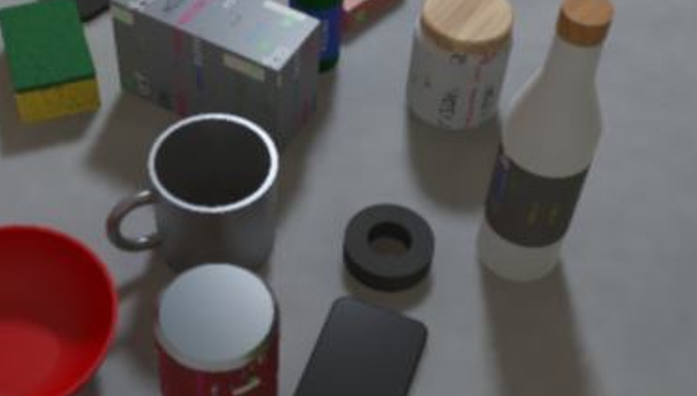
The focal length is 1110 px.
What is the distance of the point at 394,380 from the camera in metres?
0.736

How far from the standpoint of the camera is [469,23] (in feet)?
2.715

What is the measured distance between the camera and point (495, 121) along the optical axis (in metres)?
0.900

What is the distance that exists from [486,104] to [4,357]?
406 millimetres

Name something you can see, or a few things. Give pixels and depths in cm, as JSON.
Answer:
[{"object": "box", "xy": [216, 49], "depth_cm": 80.0}, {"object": "bowl", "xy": [2, 325], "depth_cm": 74.6}, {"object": "bottle", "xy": [546, 147], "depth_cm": 69.5}]

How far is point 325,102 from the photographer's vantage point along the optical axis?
902 millimetres

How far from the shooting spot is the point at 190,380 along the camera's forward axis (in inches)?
24.88

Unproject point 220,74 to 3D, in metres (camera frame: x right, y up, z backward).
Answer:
(-0.096, 0.092, -0.818)

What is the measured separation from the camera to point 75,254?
29.21 inches

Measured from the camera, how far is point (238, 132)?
2.547 feet

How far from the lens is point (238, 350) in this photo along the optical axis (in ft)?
2.050

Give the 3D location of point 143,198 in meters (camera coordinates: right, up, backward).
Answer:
(-0.137, 0.000, -0.733)
